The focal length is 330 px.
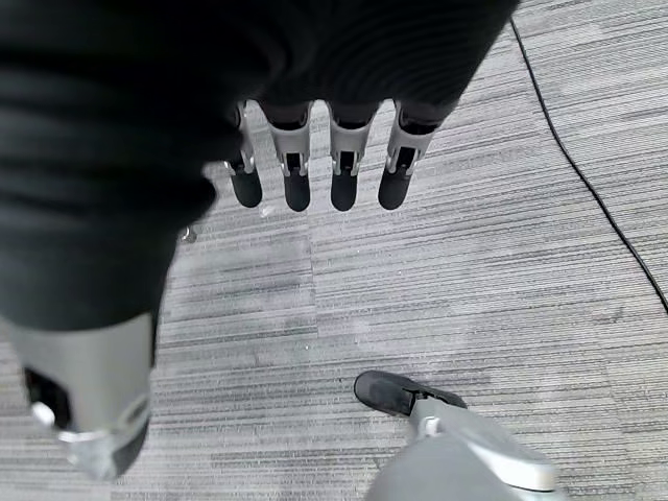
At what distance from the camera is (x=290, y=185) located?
184mm

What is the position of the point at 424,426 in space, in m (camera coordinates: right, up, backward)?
(0.078, -0.117, -0.242)

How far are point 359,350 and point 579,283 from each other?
36.7 cm

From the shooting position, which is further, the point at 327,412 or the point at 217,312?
the point at 217,312

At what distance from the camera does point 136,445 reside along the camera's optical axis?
76 millimetres

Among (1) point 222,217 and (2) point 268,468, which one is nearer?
(2) point 268,468

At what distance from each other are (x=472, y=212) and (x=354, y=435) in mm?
438

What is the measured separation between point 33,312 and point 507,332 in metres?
0.600

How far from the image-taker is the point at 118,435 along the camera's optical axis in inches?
2.73

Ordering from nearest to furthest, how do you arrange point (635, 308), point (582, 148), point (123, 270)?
point (123, 270) < point (635, 308) < point (582, 148)

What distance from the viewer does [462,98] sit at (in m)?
0.644

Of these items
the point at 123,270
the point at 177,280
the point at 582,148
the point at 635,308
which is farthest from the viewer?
the point at 177,280

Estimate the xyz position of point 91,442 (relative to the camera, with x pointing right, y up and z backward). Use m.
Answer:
(-0.046, -0.035, -0.066)

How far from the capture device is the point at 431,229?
596 millimetres

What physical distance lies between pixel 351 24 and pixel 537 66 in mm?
766

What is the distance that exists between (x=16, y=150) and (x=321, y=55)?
59 millimetres

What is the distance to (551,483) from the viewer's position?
199 millimetres

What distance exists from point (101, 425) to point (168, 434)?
69.1cm

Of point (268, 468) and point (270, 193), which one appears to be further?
point (270, 193)

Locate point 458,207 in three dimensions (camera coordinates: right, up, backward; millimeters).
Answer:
(253, 107, -594)

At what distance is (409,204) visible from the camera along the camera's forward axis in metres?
0.618

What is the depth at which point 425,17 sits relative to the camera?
6.4 centimetres

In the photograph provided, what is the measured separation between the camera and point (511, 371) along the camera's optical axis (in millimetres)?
519
